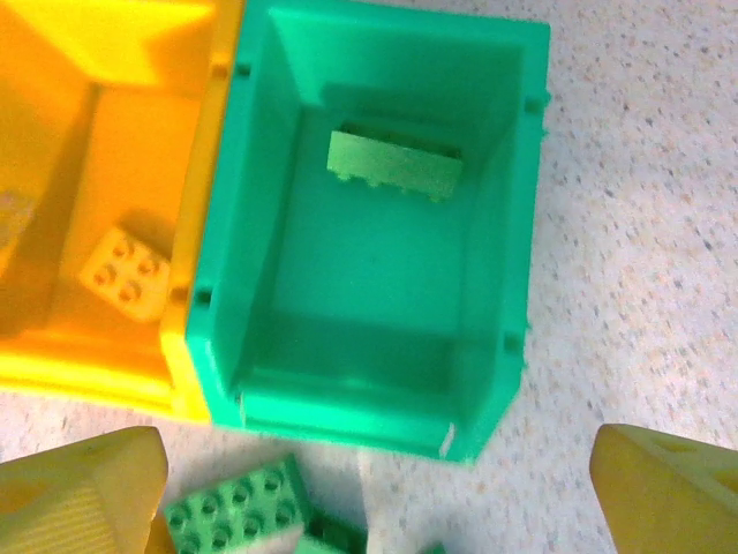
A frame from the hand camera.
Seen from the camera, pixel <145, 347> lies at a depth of 22.3 cm.
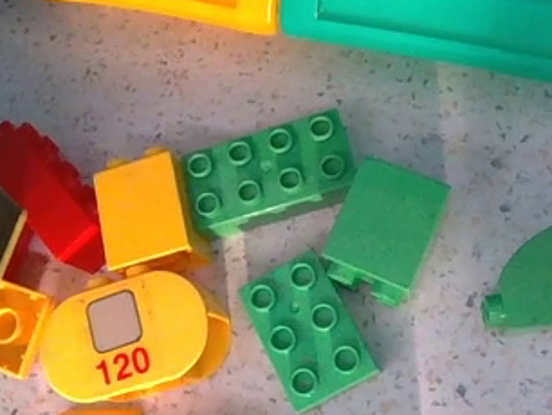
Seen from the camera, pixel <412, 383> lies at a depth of 25.5 cm.
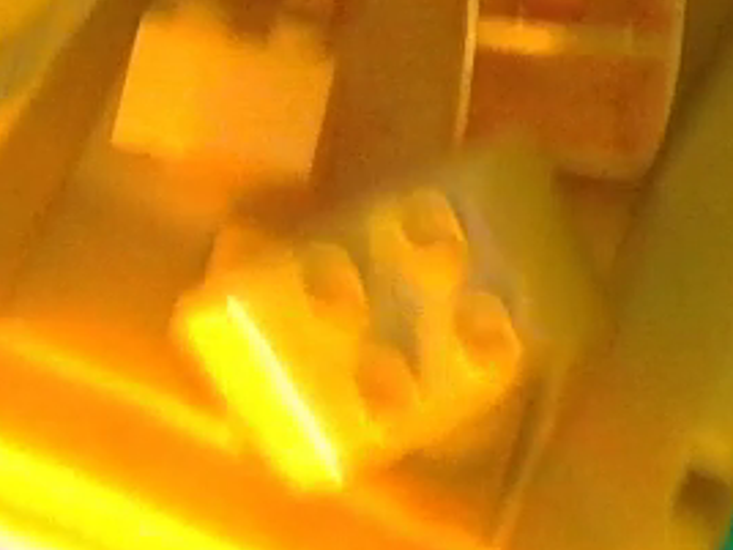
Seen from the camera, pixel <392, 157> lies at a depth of 19.7 cm.
